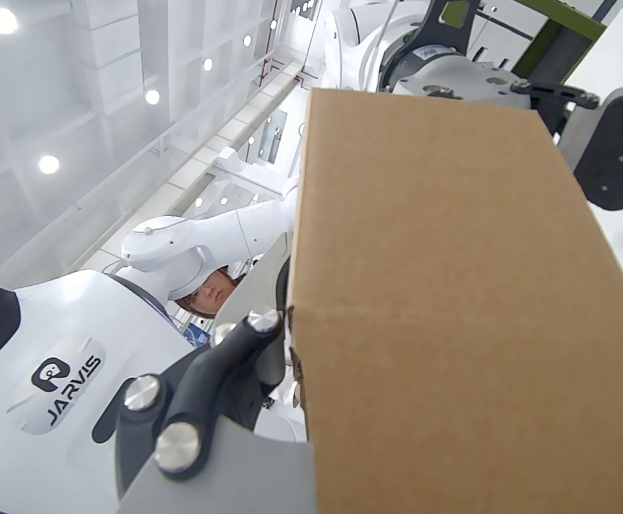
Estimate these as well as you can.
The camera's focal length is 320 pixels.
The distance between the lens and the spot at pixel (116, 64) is 4.14m.
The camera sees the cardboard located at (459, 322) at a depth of 0.06m.
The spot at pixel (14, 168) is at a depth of 3.61m.
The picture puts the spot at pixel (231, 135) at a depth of 6.19m.
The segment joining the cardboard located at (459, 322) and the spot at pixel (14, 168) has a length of 5.23m.
